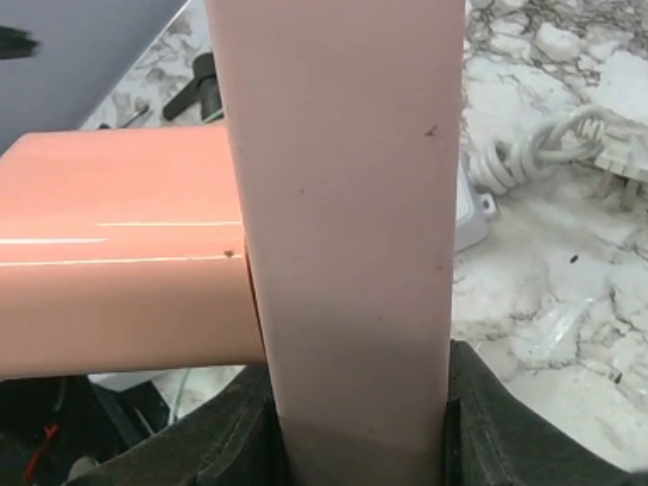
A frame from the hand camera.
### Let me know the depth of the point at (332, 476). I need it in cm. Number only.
10.8

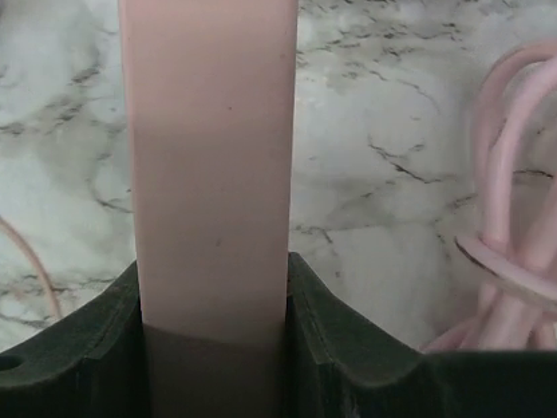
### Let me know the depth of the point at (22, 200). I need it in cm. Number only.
24.8

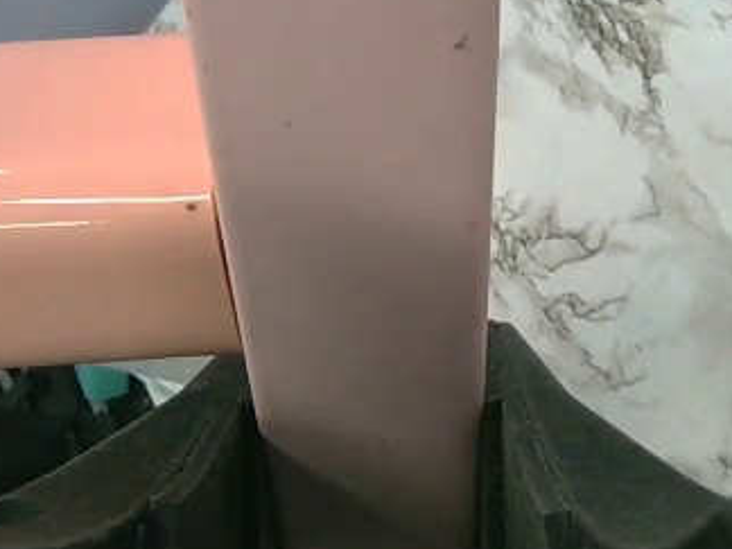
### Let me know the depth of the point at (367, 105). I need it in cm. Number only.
7.9

